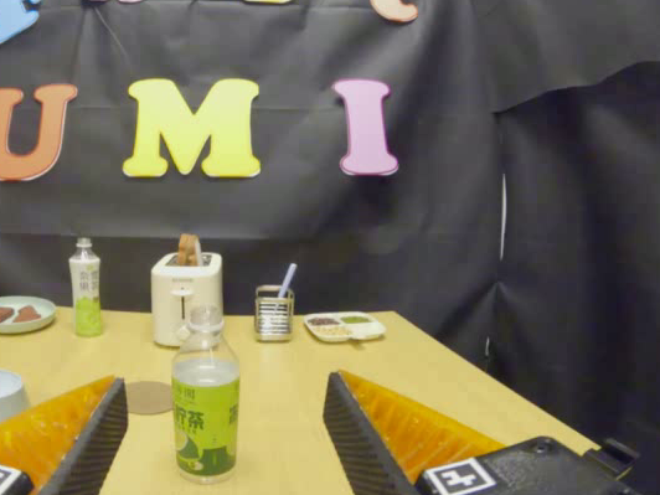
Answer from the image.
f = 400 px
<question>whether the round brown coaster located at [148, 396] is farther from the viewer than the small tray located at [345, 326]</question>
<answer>No</answer>
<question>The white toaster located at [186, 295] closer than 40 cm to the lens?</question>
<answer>No</answer>
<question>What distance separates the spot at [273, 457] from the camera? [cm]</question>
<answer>Approximately 36.0 cm.</answer>
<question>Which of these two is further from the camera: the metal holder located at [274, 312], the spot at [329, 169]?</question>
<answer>My answer is the spot at [329, 169].</answer>
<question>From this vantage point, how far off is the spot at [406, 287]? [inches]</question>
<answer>About 42.4 in.</answer>
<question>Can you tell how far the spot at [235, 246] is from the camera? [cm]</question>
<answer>Around 95.9 cm.</answer>
